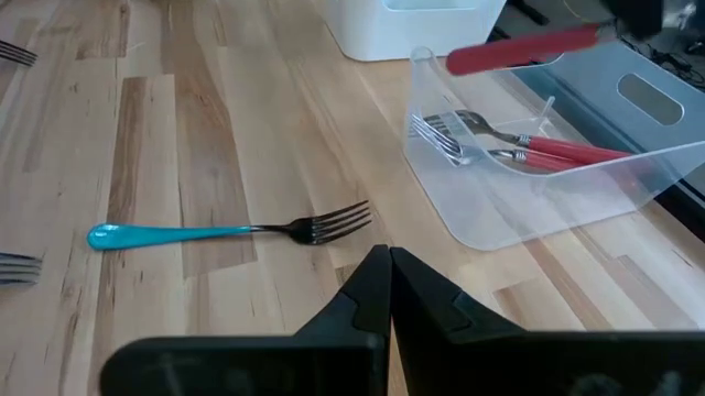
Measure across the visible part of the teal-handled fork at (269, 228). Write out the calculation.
Real span ≈ 17.7 cm
Endpoints: (89, 244), (370, 220)
Span in pixels = √((370 - 89)² + (244 - 220)²) = 282 px
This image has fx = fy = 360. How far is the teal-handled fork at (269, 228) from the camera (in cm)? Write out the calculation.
Distance = focal length × real span / span in pixels = 360 × 17.7 / 282 = 22.6 cm
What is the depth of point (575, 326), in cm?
21.7
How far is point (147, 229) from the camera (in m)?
0.23
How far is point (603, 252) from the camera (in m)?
0.26
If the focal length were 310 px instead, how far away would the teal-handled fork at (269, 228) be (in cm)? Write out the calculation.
Distance = focal length × real span / span in pixels = 310 × 17.7 / 282 = 19.5 cm
